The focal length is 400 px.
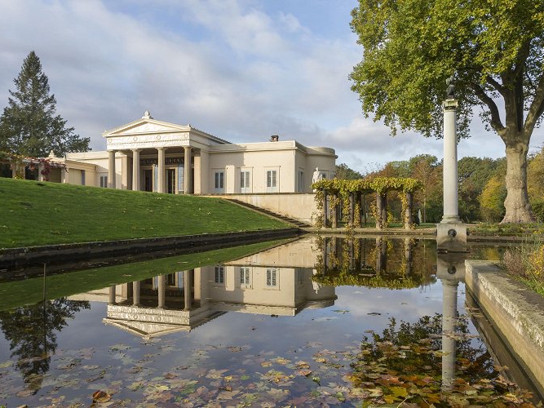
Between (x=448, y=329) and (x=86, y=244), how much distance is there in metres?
10.7

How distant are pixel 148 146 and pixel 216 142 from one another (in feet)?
24.0

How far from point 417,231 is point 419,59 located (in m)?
11.3

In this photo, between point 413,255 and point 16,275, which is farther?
point 413,255

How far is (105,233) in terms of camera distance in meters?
14.2

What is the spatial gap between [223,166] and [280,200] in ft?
28.8

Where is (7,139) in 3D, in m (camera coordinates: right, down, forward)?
(-43.29, -10.61, 65.34)

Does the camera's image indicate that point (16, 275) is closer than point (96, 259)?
Yes

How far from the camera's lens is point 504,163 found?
6959 centimetres

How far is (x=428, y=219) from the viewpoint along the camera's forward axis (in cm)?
4443

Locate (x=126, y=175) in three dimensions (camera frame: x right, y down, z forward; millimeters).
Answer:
(-15137, -2926, 41641)

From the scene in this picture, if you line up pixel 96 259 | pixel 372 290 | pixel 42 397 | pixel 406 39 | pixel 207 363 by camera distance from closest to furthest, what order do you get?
pixel 42 397 → pixel 207 363 → pixel 372 290 → pixel 96 259 → pixel 406 39

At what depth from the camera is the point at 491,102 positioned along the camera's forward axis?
78.6ft

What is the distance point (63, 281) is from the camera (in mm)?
8586

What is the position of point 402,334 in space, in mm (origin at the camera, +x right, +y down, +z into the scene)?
(1717, 1724, 5278)

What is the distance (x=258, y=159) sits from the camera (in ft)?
132

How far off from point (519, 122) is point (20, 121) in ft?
239

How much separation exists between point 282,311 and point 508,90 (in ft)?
74.5

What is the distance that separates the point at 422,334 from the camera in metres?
5.28

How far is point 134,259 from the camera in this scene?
12.6 m

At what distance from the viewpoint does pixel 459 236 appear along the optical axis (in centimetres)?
1497

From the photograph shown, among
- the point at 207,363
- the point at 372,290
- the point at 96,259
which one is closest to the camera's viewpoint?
the point at 207,363

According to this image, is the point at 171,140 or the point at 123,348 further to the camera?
the point at 171,140
